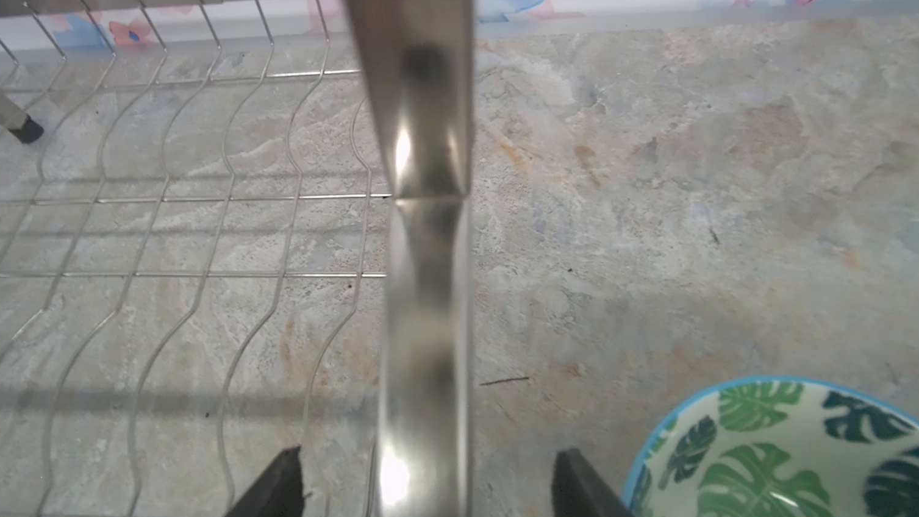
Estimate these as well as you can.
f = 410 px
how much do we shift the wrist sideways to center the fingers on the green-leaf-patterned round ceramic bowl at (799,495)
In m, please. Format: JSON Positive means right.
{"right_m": 0.140}
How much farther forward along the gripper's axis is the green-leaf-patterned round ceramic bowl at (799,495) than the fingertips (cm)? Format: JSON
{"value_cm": 3.3}
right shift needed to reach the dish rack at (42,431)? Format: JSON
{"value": false}
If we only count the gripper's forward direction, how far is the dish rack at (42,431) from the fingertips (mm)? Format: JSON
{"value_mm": 81}
